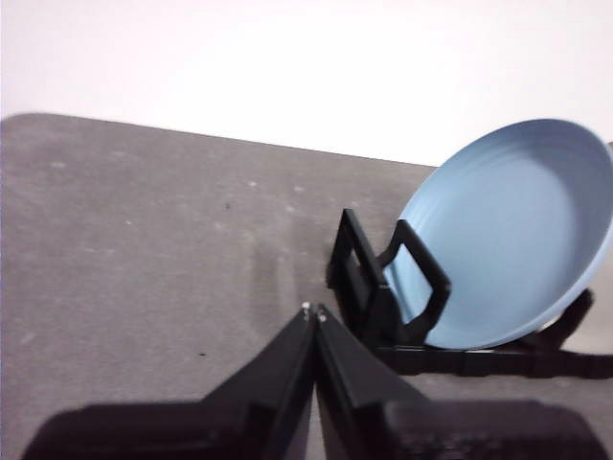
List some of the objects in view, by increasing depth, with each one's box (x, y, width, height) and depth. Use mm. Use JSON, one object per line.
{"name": "black dish rack", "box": [327, 209, 286, 170], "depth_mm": 301}
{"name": "light blue plate", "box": [385, 120, 228, 229], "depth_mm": 350}

